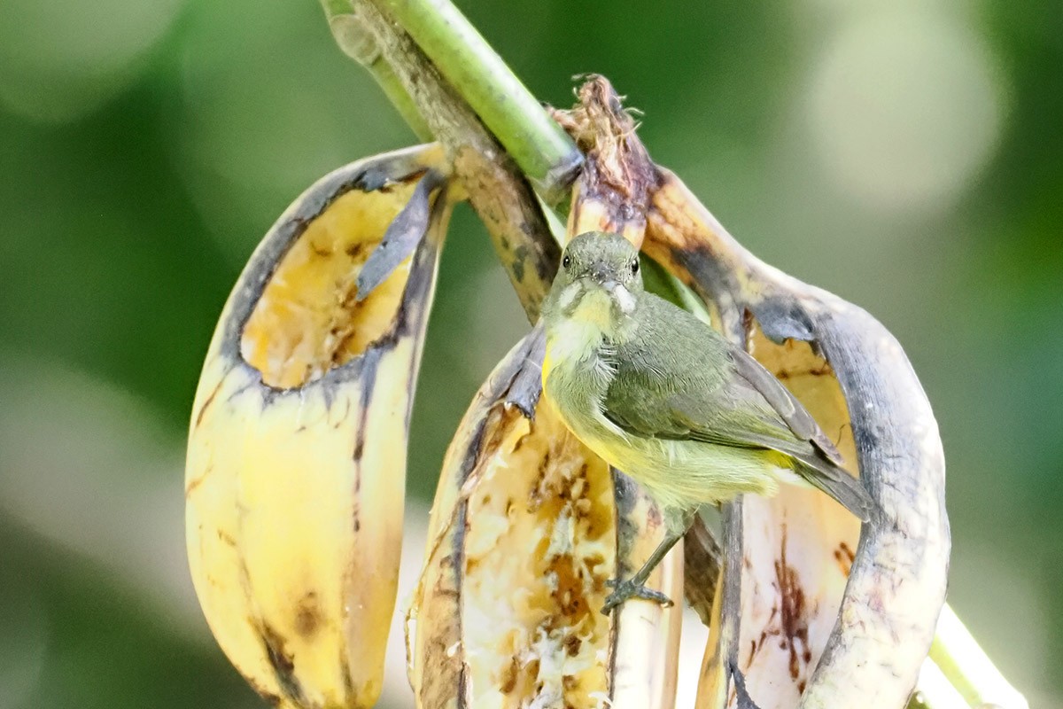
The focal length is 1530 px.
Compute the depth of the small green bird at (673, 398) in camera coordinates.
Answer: roughly 0.292m
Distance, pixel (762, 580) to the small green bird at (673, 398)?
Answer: roughly 0.048m
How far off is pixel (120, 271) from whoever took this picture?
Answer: roughly 0.380m
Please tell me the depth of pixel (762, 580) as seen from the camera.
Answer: roughly 0.255m
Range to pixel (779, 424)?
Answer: roughly 0.274m
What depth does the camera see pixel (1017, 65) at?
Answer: roughly 0.366m
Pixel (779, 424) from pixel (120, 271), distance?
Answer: roughly 0.184m
